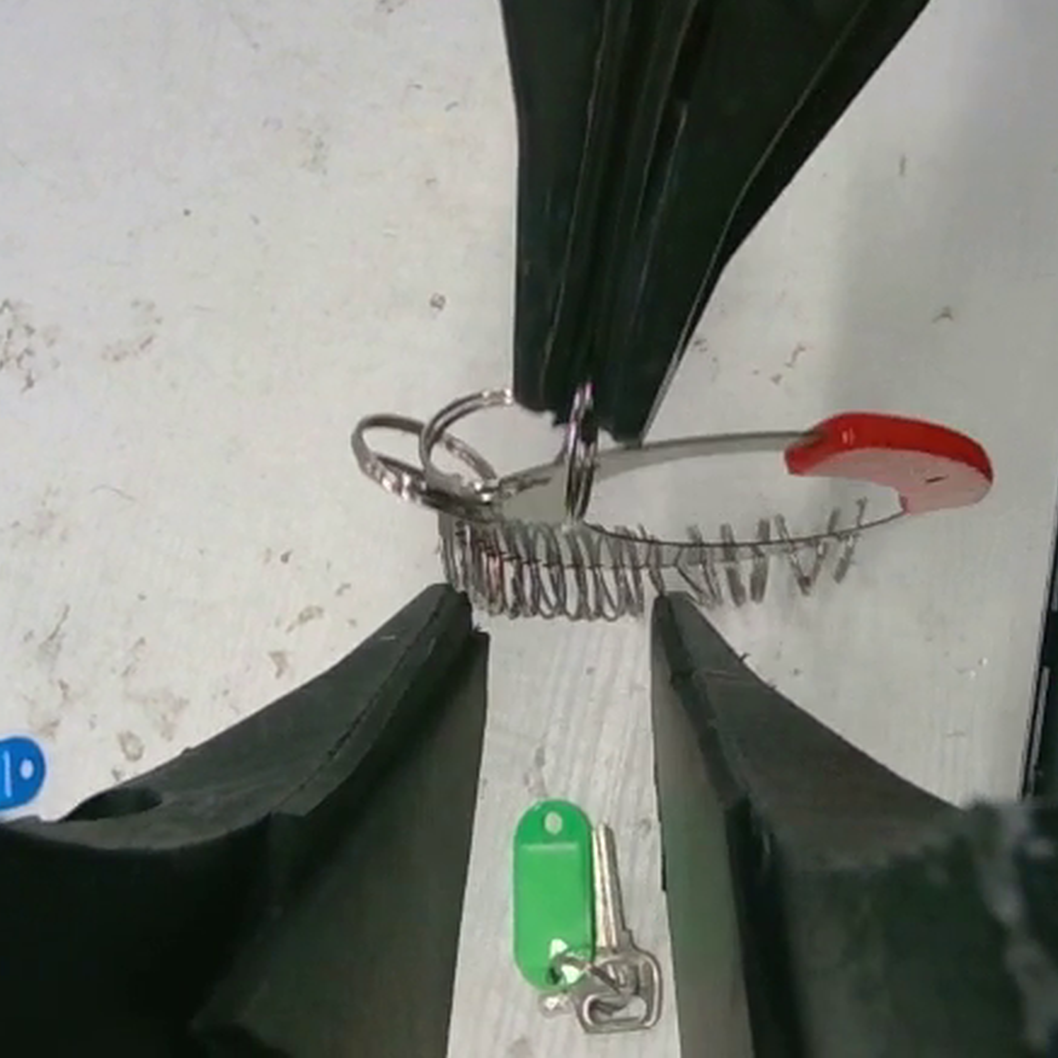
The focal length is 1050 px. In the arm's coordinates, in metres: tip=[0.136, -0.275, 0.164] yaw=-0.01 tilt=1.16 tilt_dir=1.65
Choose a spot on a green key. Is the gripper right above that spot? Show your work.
Green key: pixel (553, 829)
Spot straight below the gripper: (689, 691)
Gap right in the image ≈ -0.039 m
Gap up in the image ≈ -0.037 m
Image right, in the arm's axes = (cos(yaw), sin(yaw)) = (cos(-0.01), sin(-0.01)) = (1.000, -0.010)
Image up, in the arm's axes = (-sin(yaw), cos(yaw)) = (0.010, 1.000)
Move = gap right × image right + gap up × image up = -0.039 × (1.000, -0.010) + (-0.037) × (0.010, 1.000) = (-0.039, -0.037) m
Goal = tip + move = (0.136, -0.275) + (-0.039, -0.037) = (0.097, -0.312) m
Distance to move = √((-0.039)² + (-0.037)²) = 0.054 m
Lined up (within 0.02 m)? 0.054 ≥ 0.02, so no
